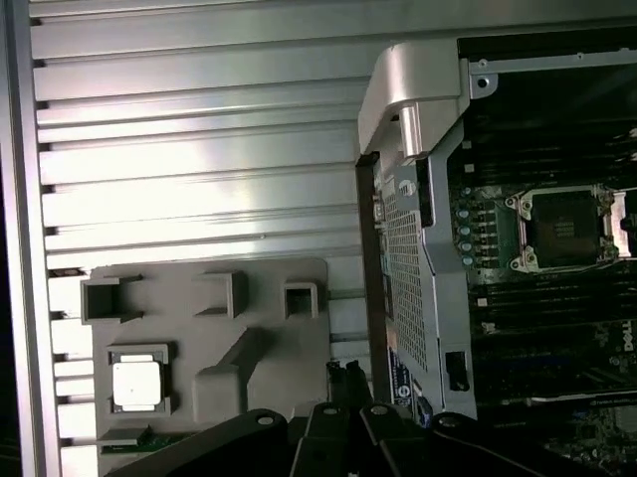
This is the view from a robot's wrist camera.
From where this photo was taken, how far away is the cpu near (137, 385)? (Unit: centimeters)
34.5

How far is the spot at pixel (533, 212) from where the picture was taken? (Unit: centimeters)
34.6

From the camera, how far is the spot at pixel (200, 92)? (Unit: centimeters)
36.7

From the camera, how far is the spot at pixel (271, 393)? (Unit: centimeters)
35.9

quick q: the spot at pixel (284, 145) under 20 centimeters from the cam?
no

